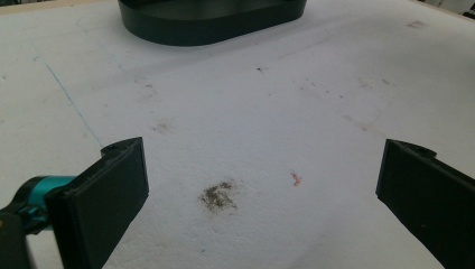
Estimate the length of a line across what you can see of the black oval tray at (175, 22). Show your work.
Real span ≈ 21.2 cm
Edge pixels: (123, 22), (282, 22)
Apparent span = 282 − 123 = 159 px
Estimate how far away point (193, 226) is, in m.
0.14
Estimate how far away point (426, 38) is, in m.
0.39
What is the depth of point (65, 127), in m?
0.18
